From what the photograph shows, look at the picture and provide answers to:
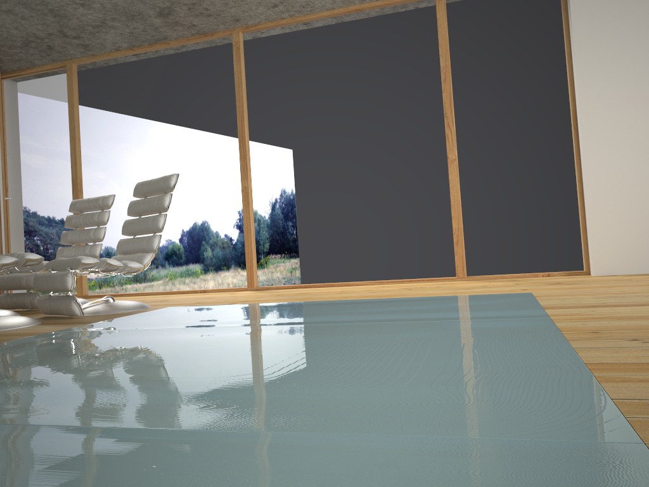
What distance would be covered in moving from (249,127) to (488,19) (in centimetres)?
227

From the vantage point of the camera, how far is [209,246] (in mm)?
5309

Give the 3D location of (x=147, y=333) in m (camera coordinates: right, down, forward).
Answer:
(-0.82, 0.49, 2.60)

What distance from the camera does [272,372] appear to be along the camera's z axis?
1560mm

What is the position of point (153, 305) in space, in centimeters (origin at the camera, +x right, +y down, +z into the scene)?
(-127, 59, 418)

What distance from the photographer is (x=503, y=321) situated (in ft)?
7.34

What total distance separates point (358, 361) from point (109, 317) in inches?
93.1

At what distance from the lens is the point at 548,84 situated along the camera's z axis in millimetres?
4483

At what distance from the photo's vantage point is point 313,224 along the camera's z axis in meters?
5.02

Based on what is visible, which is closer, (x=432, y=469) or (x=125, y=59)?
(x=432, y=469)

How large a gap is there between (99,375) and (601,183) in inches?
151

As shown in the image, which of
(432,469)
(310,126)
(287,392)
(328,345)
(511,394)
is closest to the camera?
(432,469)

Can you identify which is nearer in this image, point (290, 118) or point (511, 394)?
point (511, 394)

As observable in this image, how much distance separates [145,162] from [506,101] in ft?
11.1

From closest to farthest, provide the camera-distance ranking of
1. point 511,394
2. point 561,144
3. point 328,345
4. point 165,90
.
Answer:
1. point 511,394
2. point 328,345
3. point 561,144
4. point 165,90

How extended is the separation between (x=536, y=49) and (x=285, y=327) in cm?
334

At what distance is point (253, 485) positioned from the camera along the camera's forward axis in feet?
2.64

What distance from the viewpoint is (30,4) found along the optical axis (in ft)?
14.8

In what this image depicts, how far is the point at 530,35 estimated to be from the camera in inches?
178

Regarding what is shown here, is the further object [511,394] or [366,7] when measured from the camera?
[366,7]

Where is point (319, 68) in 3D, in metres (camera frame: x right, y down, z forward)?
(-0.05, -1.42, 5.03)

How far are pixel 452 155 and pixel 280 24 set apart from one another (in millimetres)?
1993

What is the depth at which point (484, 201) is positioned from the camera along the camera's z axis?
4605 millimetres
